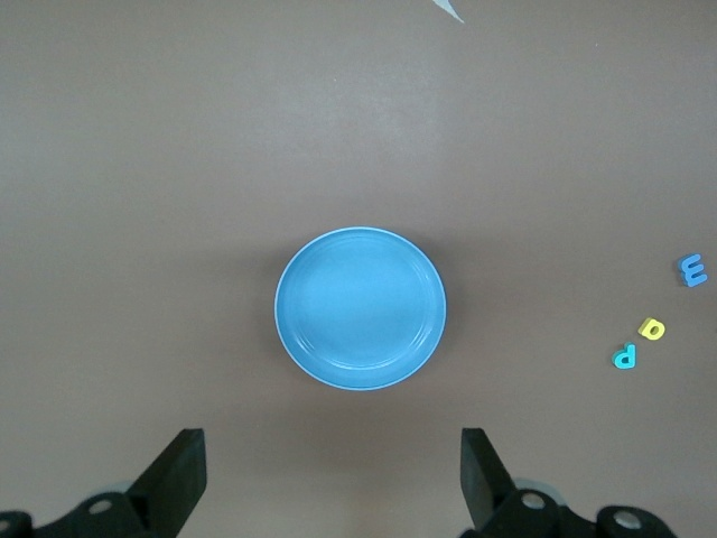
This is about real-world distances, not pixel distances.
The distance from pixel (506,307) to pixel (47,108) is 570 mm.
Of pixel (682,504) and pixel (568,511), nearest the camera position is pixel (568,511).
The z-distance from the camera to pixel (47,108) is 474 mm.
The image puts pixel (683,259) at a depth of 511 mm.
